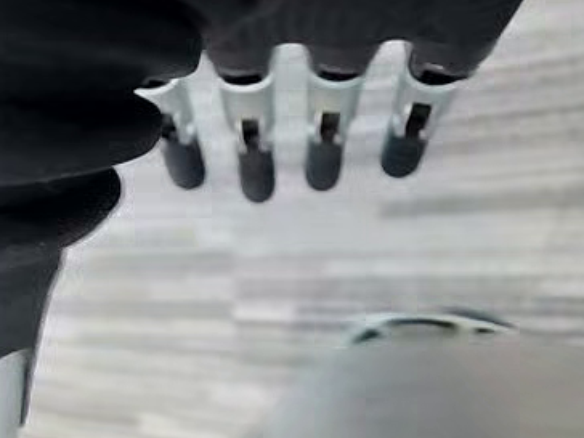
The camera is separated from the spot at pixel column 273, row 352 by 71 centimeters.
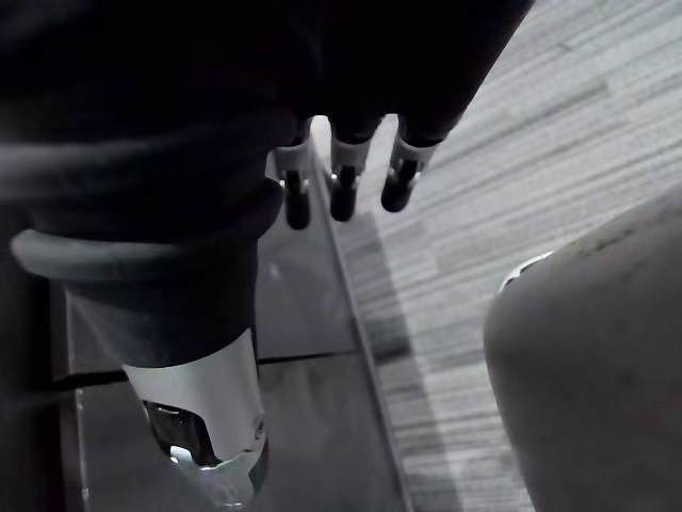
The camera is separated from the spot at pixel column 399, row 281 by 63 centimeters.
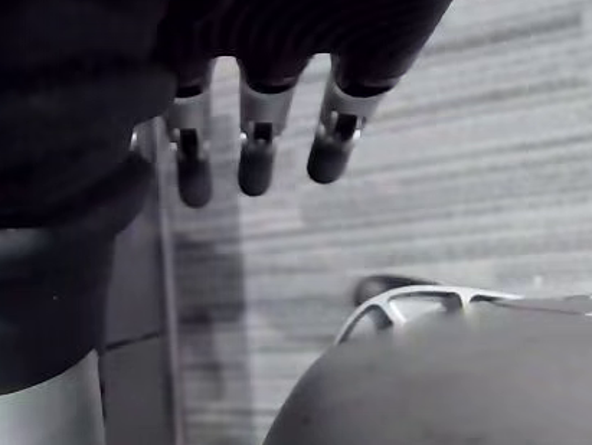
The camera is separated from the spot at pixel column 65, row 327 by 8 centimeters.
